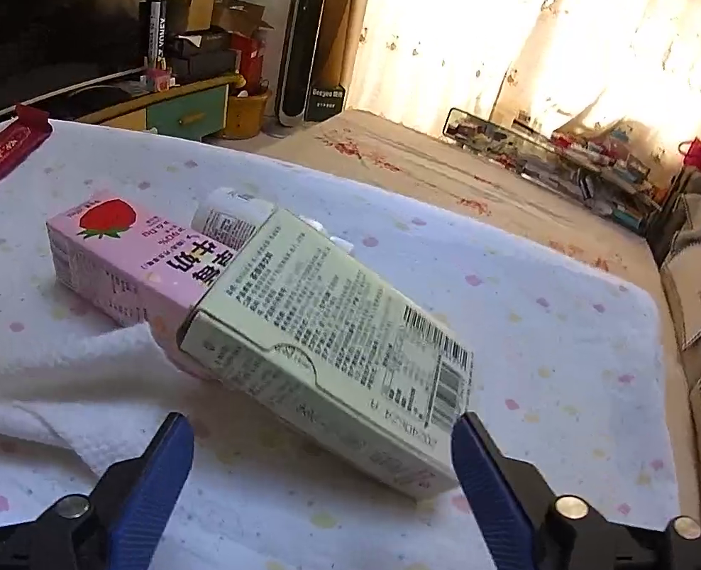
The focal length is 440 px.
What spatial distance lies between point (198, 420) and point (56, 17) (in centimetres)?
180.0

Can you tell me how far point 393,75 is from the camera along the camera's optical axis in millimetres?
2482

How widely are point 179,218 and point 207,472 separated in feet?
0.57

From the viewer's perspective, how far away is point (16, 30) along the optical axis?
1022mm

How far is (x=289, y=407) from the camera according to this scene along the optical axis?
14.6 cm

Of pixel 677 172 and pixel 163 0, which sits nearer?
pixel 163 0

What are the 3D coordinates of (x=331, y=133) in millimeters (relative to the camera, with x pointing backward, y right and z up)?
(-1963, -81, 709)

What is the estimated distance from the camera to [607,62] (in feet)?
6.27

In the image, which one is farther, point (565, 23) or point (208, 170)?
point (565, 23)

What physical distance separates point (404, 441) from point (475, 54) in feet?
8.65

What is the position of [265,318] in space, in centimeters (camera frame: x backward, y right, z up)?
(-14.1, -2.8, -1.1)

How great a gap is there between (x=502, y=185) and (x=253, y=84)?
1.37m

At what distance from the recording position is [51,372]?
138 millimetres

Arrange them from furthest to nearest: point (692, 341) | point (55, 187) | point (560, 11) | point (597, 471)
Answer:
1. point (560, 11)
2. point (692, 341)
3. point (55, 187)
4. point (597, 471)

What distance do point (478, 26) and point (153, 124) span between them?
185.1 centimetres

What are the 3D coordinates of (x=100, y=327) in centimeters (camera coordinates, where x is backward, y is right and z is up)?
(-19.5, -12.6, -2.0)

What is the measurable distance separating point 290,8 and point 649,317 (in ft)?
7.45

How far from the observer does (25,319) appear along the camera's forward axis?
0.607ft

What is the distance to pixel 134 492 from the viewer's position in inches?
2.81

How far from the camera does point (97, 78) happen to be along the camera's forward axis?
1.48 metres

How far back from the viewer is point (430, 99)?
2482 mm

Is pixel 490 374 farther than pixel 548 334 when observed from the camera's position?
No

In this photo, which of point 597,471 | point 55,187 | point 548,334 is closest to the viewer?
point 597,471
